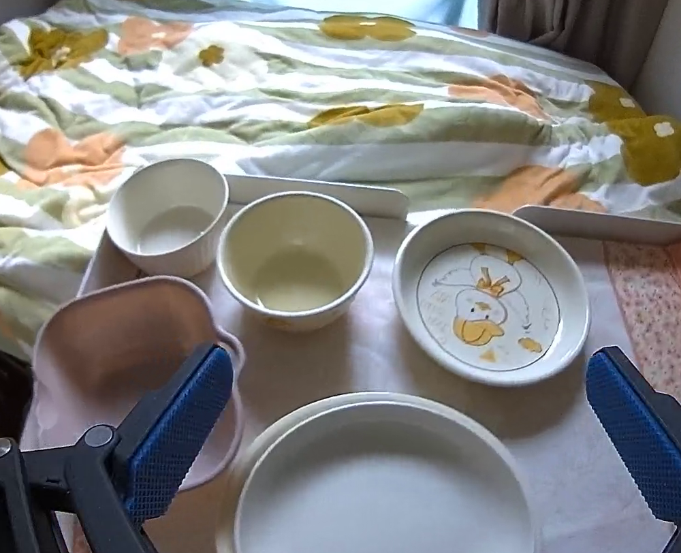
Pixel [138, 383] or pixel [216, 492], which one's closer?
Pixel [216, 492]

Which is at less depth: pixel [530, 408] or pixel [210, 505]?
Pixel [210, 505]

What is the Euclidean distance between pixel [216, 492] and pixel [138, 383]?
10.0 cm

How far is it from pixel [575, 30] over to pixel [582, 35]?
3.3 cm

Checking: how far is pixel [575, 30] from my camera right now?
103.8 cm

